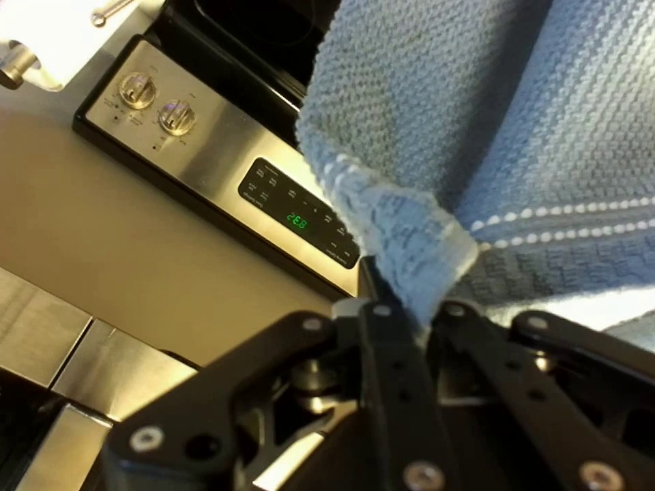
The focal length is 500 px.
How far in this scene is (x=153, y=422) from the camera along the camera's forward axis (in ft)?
0.289

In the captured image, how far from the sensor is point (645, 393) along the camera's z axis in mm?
104

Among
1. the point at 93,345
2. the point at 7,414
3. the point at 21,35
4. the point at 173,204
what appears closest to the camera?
the point at 7,414

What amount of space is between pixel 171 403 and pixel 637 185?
163 millimetres

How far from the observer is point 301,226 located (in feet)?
2.741

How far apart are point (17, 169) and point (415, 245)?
0.754 metres

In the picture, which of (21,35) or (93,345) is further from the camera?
(21,35)

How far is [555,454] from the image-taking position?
77 millimetres

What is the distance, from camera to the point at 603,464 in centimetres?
7.4

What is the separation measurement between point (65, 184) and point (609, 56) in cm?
74.9

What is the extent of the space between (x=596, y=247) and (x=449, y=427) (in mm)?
103

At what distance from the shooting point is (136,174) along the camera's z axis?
78.9cm

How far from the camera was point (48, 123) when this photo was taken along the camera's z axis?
744 millimetres

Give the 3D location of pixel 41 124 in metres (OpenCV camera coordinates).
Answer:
(-0.434, -0.184, 0.739)

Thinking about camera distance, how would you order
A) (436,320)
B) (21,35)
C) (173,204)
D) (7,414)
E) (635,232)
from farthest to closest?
(173,204)
(21,35)
(7,414)
(635,232)
(436,320)

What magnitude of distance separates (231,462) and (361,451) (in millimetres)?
23

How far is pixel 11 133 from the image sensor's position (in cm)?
71.8

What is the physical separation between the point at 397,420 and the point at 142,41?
2.621ft

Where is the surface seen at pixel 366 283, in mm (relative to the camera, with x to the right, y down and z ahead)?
(12, 11, 152)

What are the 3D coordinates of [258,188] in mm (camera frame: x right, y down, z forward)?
(-113, -92, 805)

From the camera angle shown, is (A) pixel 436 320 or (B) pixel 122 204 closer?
(A) pixel 436 320

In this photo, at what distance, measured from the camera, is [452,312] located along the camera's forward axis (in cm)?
13.1

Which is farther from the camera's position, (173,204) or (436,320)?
(173,204)
